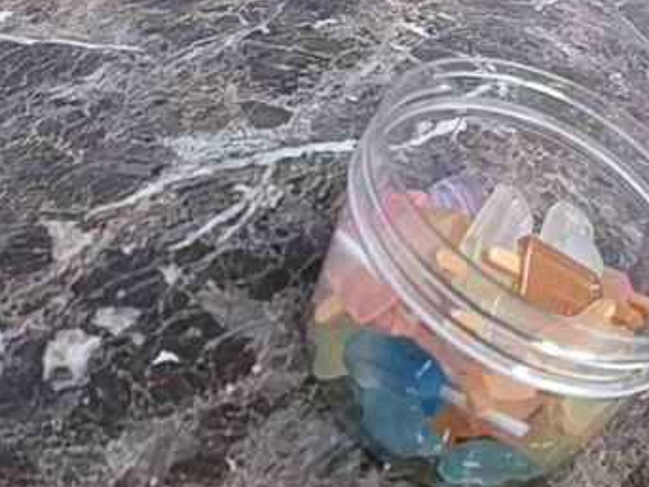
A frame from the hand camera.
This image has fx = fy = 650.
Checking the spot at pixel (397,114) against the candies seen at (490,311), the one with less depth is the candies seen at (490,311).
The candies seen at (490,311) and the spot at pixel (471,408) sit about 0.026 m from each other.
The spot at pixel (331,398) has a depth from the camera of 0.146 m.
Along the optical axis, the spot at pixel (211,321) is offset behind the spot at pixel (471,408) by 0.037 m.
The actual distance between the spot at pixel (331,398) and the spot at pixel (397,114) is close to 0.066 m.
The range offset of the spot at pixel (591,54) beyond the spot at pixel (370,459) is 0.193 m.
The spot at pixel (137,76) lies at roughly 0.217 m from the camera.
